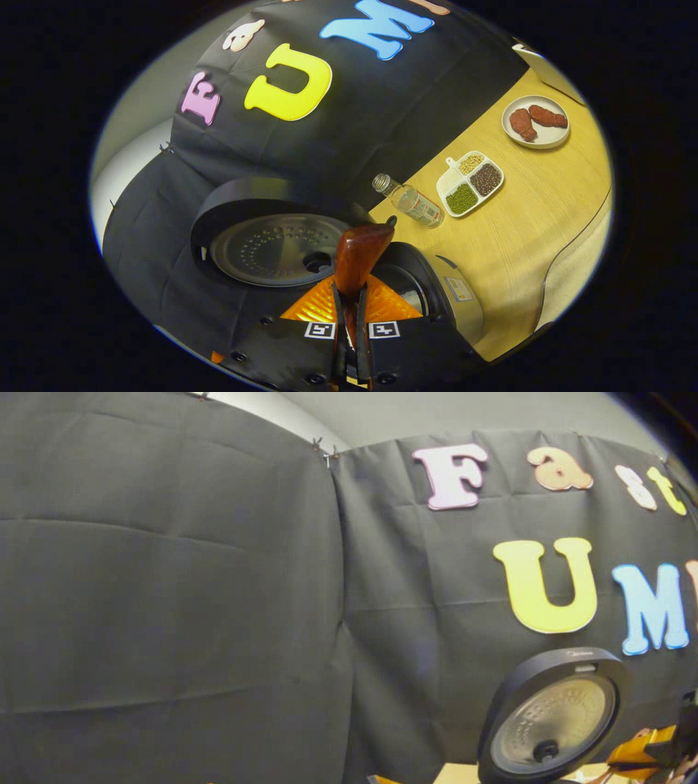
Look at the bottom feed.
Input: How much distance separates the camera from the point at (523,689) in centimeters? Return JSON.
Output: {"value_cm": 29.9}
Input: Distance of the point at (363,423) from the lens in centimeters? Return JSON.
Output: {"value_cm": 246.2}
Input: What's the camera's distance to the point at (420,474) in centimeters? Return JSON.
Output: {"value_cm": 106.3}
Input: Let me know the depth of the point at (208,474). (in centimeters) Return JSON.
Output: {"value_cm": 68.2}
Input: In terms of depth, which comes first from the camera: the point at (260,683) or the point at (349,498)? Return JSON.
Output: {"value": "point at (260,683)"}
Input: what depth is the point at (239,702) at
(in centimeters) Return JSON.
Output: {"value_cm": 59.0}
